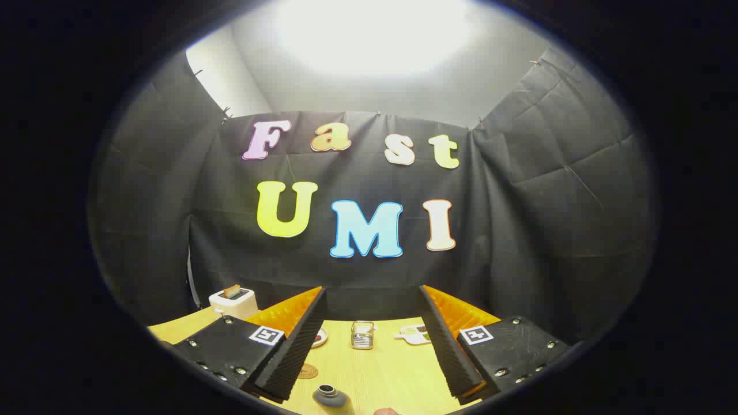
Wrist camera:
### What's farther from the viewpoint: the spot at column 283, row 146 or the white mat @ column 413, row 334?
The spot at column 283, row 146, I'd say.

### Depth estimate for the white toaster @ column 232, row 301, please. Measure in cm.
It's roughly 45.8 centimetres from the lens.

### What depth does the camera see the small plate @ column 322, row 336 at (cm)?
It's about 53.9 centimetres away.

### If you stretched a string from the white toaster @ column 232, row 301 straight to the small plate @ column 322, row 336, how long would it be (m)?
They're about 0.363 metres apart.

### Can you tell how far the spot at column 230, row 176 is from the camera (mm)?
It's roughly 876 millimetres from the lens.

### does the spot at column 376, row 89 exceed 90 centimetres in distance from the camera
Yes

